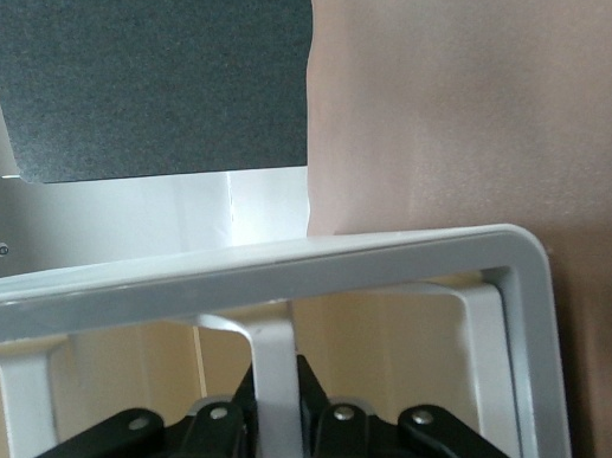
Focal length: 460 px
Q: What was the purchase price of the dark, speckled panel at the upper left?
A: The photo does not show what the dark, speckled panel cost.
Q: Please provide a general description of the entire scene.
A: A pale grey frame with rounded corners and upright bars extends across the lower part of the view, with black gripper parts and metal screws visible behind or between the bars. A dark, speckled panel and a white surface appear at the upper left, while a smooth, brownish-pink surface fills the right side.
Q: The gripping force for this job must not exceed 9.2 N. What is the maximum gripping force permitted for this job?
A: The maximum permitted gripping force is 9.2 N.
Q: In this picture, how far from the camera is the point at (275,388)?
A: It's 129 mm away.
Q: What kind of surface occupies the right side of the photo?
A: A smooth, brownish-pink surface
